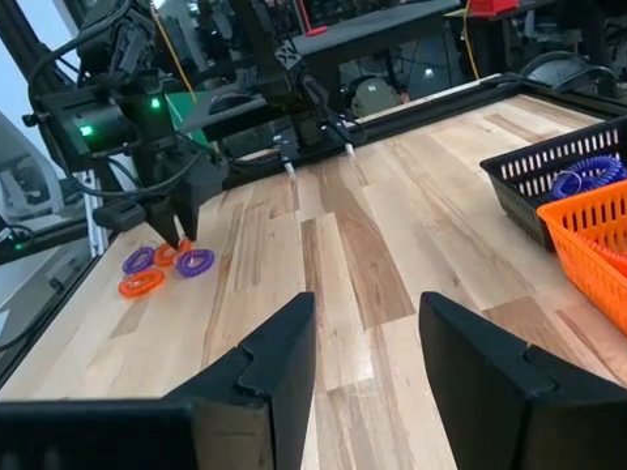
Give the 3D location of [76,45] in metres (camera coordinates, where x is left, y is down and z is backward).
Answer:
(0.242, -0.195, -0.444)

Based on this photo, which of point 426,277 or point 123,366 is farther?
point 123,366

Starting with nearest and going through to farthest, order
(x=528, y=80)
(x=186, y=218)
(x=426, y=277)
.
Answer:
(x=426, y=277) → (x=186, y=218) → (x=528, y=80)

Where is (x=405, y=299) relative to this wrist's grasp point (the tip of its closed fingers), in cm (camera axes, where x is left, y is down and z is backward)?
(-6.0, 3.4, -23.8)

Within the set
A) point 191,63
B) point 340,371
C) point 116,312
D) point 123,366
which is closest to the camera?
point 340,371

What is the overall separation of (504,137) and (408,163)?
0.134m

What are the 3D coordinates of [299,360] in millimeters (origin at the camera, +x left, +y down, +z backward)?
(2, 23, -78)

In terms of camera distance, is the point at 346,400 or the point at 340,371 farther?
the point at 340,371

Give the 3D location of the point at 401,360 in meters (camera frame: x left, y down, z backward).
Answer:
(-0.062, 0.088, -0.292)

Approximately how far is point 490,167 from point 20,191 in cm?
282.8

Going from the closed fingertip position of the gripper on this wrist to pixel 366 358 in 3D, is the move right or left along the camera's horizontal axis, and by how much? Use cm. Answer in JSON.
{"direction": "right", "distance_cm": 2.3}

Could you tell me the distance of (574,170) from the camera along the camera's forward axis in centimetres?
36.2

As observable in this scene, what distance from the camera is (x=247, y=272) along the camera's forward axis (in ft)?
1.548

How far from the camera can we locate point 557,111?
585mm

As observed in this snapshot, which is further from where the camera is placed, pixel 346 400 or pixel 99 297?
pixel 99 297

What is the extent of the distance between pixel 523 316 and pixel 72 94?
1.506 ft

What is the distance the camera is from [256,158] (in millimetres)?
799

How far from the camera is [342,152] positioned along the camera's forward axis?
729 mm

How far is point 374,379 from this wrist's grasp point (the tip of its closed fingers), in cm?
19.6

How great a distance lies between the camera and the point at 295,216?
55.8 cm

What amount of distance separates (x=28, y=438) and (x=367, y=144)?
0.716 m

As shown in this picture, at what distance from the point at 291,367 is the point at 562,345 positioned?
252 millimetres

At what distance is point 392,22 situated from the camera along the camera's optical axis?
1115 mm

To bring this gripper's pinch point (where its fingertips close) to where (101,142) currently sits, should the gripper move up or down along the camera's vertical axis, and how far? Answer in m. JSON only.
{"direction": "up", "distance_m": 0.113}

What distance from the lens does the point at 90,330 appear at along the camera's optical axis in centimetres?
47.2

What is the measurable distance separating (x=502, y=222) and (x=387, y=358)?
7.40 inches

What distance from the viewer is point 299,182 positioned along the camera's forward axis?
0.665 m
